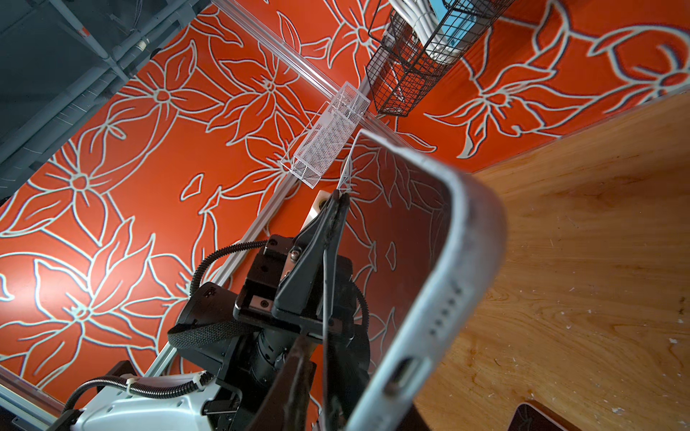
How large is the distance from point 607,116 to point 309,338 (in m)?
0.61

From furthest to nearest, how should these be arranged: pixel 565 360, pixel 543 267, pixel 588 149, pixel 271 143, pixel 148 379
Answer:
1. pixel 271 143
2. pixel 588 149
3. pixel 543 267
4. pixel 148 379
5. pixel 565 360

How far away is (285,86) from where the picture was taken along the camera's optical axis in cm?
77.7

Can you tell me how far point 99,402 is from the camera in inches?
10.88

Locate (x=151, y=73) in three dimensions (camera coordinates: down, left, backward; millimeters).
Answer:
(-363, 532, -691)

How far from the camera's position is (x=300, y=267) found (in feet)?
0.52

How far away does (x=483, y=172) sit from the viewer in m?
0.65

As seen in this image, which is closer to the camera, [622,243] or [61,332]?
[622,243]

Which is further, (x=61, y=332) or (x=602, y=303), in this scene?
(x=61, y=332)

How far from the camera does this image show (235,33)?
0.77 meters

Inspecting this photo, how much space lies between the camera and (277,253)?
0.20 m

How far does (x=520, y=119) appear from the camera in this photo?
1.720ft

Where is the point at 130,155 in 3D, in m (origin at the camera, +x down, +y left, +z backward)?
(-0.134, 0.553, -0.649)

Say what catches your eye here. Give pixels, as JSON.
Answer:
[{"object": "pale grey phone case", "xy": [466, 261]}]

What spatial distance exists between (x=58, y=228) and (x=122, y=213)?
0.447 feet

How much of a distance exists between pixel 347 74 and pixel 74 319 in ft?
2.99

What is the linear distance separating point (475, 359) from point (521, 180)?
348mm

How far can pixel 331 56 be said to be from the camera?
2.285 feet
